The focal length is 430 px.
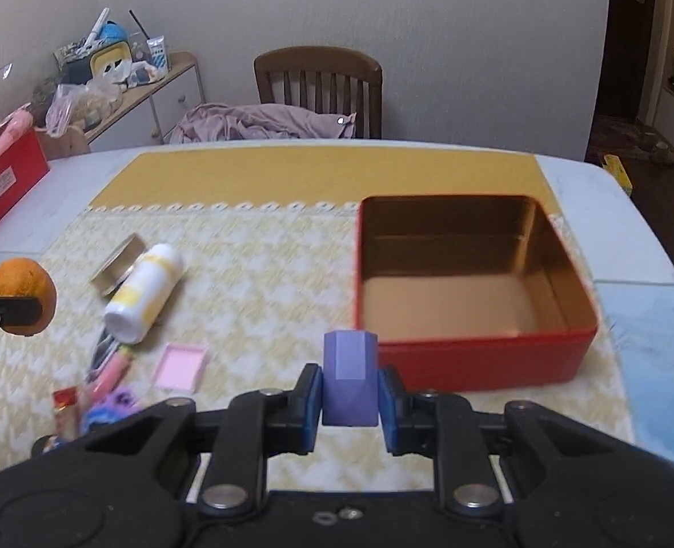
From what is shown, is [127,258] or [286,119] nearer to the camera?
[127,258]

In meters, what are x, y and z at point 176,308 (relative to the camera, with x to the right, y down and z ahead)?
(-0.161, 0.034, 0.406)

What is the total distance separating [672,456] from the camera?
0.768 feet

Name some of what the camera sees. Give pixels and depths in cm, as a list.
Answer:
- tilted round metal lid (120, 258): 39.4 cm
- white-and-yellow bottle (147, 292): 36.1 cm
- flat pink square (181, 368): 34.5 cm
- red tin (481, 359): 28.1 cm
- small purple faceted block (350, 379): 12.7 cm

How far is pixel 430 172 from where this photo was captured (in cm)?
55.1

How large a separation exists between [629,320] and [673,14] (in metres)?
2.88

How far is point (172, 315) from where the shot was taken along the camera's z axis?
397mm

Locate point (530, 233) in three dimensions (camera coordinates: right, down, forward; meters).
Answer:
(0.200, -0.042, 0.406)

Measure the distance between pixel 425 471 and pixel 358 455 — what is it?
4.9cm

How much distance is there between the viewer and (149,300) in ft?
1.18

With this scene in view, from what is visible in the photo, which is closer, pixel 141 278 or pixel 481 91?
pixel 141 278

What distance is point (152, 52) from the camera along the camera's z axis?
1.03 m

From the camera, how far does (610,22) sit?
1977mm

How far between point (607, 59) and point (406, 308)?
2874mm

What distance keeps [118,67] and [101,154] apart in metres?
0.43

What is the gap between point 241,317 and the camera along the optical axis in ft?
1.28

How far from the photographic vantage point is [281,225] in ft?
1.61

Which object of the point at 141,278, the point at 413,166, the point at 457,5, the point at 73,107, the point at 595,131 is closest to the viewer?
the point at 141,278
